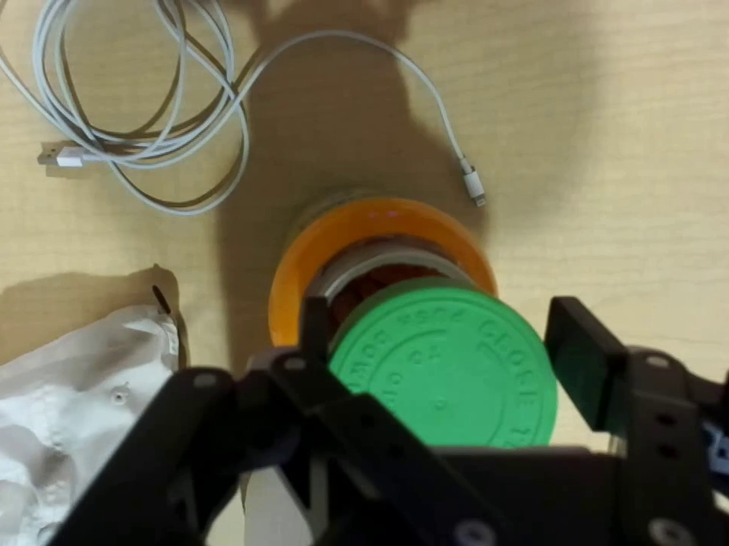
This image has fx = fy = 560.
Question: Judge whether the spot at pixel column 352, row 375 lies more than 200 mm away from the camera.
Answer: no

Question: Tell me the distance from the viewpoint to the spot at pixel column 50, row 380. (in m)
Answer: Close to 0.279 m.

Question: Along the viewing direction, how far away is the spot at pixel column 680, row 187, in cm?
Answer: 37.0 cm.

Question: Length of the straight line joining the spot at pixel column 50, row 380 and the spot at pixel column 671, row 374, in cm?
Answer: I'd say 27.8 cm.

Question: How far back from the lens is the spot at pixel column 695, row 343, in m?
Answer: The depth is 0.393 m.

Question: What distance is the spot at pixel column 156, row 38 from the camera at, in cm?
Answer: 31.8 cm, roughly.

